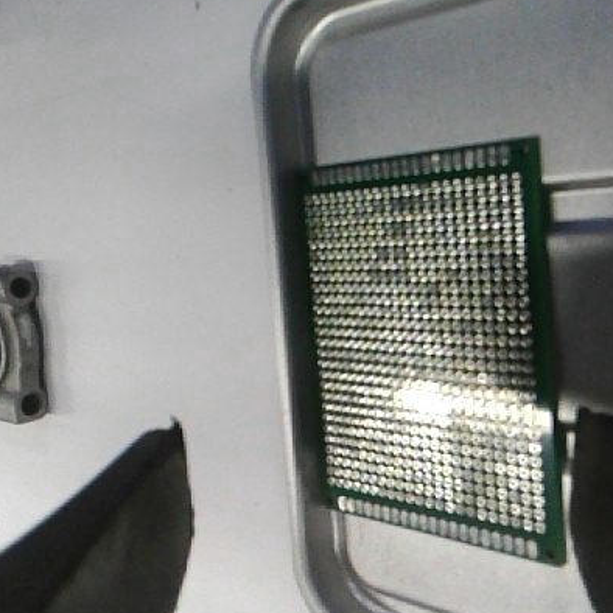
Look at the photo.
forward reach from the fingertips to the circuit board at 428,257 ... 4.7 centimetres.
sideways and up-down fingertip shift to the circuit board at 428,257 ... Right: 1.0 centimetres and up: 1.9 centimetres.
